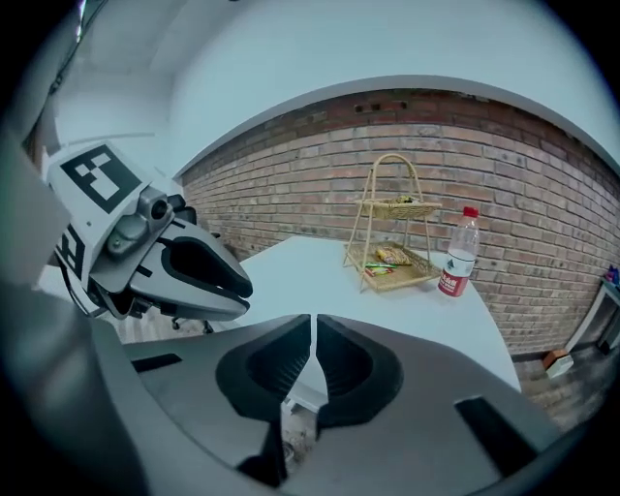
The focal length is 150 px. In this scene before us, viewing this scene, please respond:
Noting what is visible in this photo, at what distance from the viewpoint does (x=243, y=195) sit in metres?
1.002

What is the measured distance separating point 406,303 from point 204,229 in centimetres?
195.1

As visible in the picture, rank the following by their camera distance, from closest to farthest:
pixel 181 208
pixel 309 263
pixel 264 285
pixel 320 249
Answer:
pixel 264 285
pixel 309 263
pixel 320 249
pixel 181 208

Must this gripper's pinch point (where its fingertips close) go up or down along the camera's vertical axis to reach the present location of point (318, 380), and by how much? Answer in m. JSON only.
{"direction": "down", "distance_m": 0.155}

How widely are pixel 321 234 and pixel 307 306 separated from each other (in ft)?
1.652

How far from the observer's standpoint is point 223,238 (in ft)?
4.406

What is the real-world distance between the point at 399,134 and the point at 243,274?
718mm

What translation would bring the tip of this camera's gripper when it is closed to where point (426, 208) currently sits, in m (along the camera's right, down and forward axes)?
(0.272, -0.138, 0.176)

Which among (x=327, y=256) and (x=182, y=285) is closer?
(x=182, y=285)

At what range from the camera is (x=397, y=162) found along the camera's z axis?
50.6 cm

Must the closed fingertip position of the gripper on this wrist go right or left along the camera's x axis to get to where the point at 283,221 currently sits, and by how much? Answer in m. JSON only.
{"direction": "left", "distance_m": 0.165}

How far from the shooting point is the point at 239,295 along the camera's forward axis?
0.509 ft

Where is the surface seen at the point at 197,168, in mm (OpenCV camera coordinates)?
(-1255, -853, 1271)

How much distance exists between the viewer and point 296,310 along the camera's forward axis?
12.67 inches

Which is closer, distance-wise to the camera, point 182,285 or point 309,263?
point 182,285

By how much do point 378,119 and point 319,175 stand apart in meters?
0.372

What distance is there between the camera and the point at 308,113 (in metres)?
0.597

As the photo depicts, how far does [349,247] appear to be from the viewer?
452mm

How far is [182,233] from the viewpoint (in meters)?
0.123

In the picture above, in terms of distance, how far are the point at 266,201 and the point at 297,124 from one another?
492 millimetres

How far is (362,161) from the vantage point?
57.3 cm

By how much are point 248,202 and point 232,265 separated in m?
0.986

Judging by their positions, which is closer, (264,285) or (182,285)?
(182,285)

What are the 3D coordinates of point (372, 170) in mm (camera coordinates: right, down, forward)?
(154, -191, 333)

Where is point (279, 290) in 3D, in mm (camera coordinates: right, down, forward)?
(-89, 125, 397)

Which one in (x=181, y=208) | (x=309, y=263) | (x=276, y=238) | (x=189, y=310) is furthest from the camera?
(x=181, y=208)

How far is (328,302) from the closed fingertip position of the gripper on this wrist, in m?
0.252
